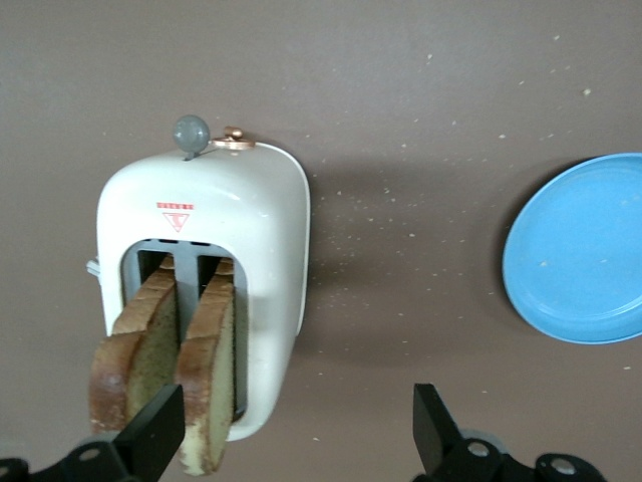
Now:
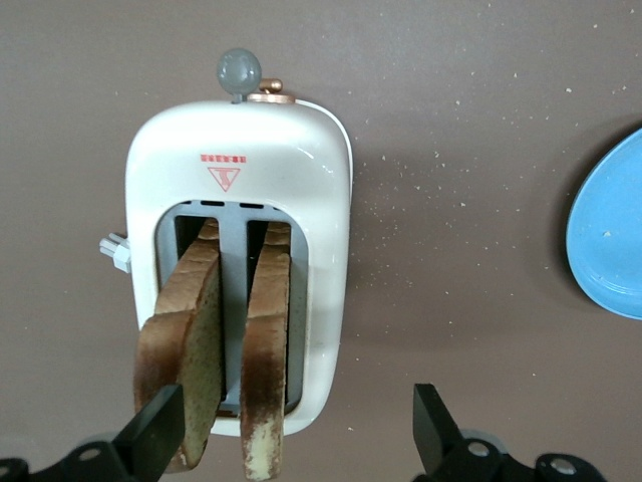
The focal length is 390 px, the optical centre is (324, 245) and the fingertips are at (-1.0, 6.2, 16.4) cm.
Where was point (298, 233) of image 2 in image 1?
[239, 267]
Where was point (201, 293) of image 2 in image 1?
[153, 317]
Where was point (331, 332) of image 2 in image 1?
[272, 351]
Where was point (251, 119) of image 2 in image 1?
[198, 175]
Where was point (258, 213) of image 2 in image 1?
[206, 250]
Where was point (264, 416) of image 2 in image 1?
[192, 420]
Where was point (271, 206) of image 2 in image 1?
[215, 244]
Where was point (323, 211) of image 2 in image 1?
[259, 249]
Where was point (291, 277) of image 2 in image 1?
[235, 303]
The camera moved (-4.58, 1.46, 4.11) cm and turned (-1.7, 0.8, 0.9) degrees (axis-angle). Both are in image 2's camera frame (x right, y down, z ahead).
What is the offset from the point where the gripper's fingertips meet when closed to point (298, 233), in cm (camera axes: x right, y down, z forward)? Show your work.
Same point in image 1: (239, 267)
Lens distortion: small
With the camera's turn undone = (239, 267) rotated by (1.7, -0.8, -0.9) degrees = (234, 257)
Parallax in x = 234 − 298 = -64 px
Pixels from centre = 234 − 324 = -90 px
Depth = (focal length × move right − pixels from centre × move ahead) ÷ parallax = (390 × (-4.58) − (-90) × 4.11) ÷ (-64) = (-1786.2 − (-369.9)) ÷ (-64) = -1416.3 ÷ (-64) = 22.1 cm
Right of the camera = (x − centre x) × depth ÷ focal length = (298 − 324) × 22.1 ÷ 390 = -1.5 cm
Down from the camera = (y − centre y) × depth ÷ focal length = (233 − 245) × 22.1 ÷ 390 = -0.7 cm
Offset = (right, down, depth) − fingertips = (-1.5, -0.7, 22.1) − (-1.0, 6.2, 16.4) = (-0.5, -6.9, 5.7) cm
If I closed now, would that point be between the fingertips? no
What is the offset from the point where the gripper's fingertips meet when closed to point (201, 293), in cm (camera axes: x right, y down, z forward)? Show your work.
Same point in image 1: (153, 317)
Lens distortion: small
With the camera's turn undone = (153, 317) rotated by (1.7, -0.8, -0.9) degrees = (148, 308)
Parallax in x = 148 − 201 = -53 px
Pixels from centre = 148 − 324 = -176 px
Depth = (focal length × move right − pixels from centre × move ahead) ÷ parallax = (390 × (-4.58) − (-176) × 4.11) ÷ (-53) = (-1786.2 − (-723.36)) ÷ (-53) = -1062.84 ÷ (-53) = 20.1 cm
Right of the camera = (x − centre x) × depth ÷ focal length = (201 − 324) × 20.1 ÷ 390 = -6.3 cm
Down from the camera = (y − centre y) × depth ÷ focal length = (293 − 245) × 20.1 ÷ 390 = 2.5 cm
Offset = (right, down, depth) − fingertips = (-6.3, 2.5, 20.1) − (-1.0, 6.2, 16.4) = (-5.3, -3.7, 3.7) cm
If I closed now, would that point be between the fingertips? no
